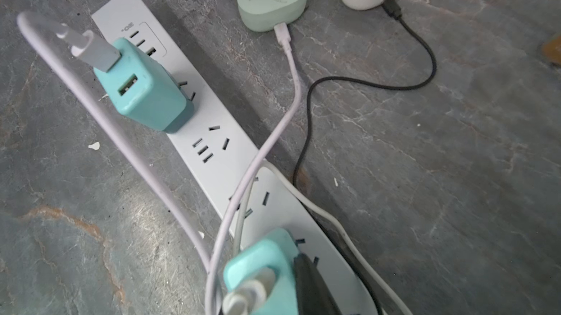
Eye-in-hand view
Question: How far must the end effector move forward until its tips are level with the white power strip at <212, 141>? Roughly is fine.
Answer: That'd be 9 centimeters.

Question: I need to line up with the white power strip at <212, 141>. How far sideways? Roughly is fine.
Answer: 3 centimeters to the left.

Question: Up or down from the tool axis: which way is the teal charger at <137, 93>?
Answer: It's up in the gripper's frame.

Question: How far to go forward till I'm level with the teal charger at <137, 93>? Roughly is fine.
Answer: Close to 7 centimeters.

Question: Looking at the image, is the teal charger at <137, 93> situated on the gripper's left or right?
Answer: Hmm, left.

